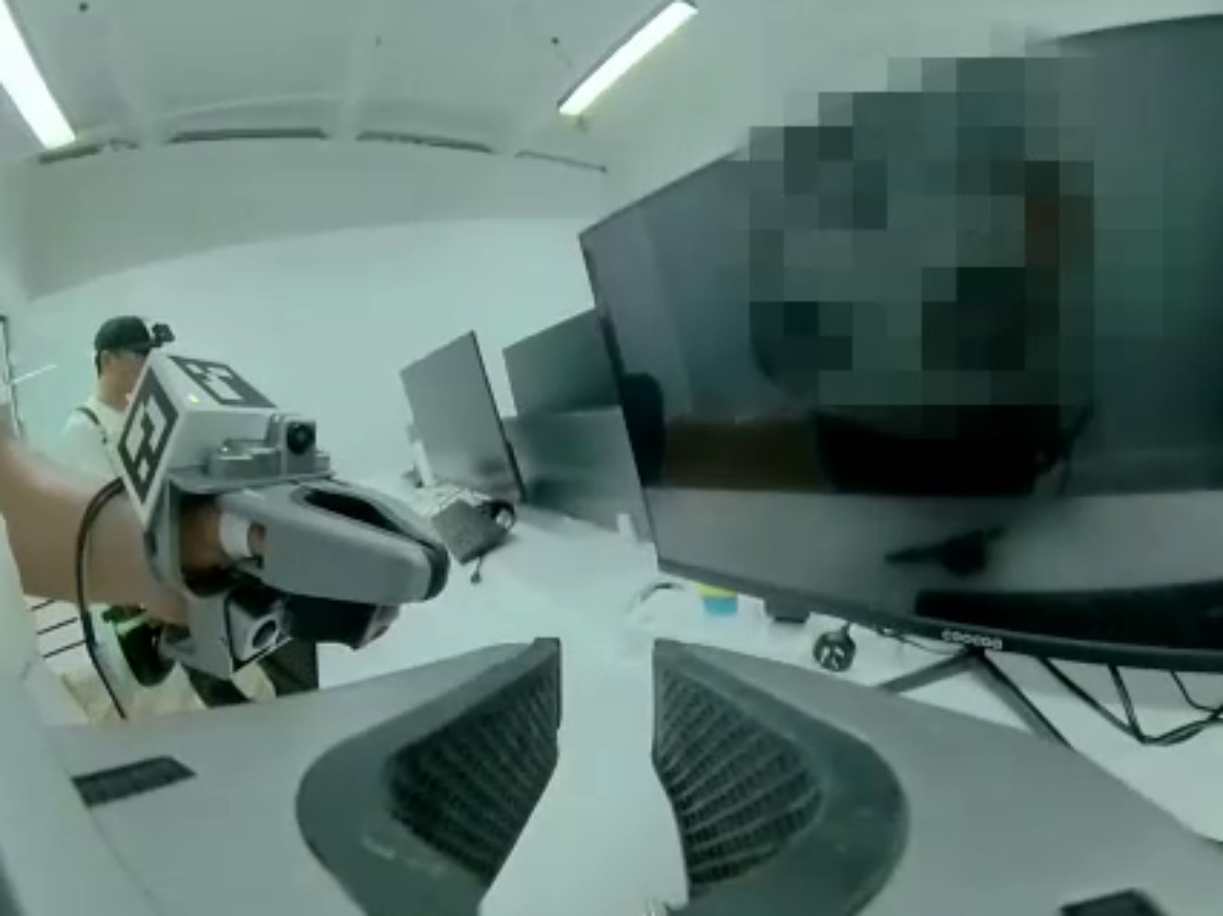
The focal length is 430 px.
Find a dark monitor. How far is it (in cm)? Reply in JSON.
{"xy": [446, 383], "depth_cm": 100.7}
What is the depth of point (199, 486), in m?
0.15
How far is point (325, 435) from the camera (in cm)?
269.8
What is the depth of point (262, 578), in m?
0.15
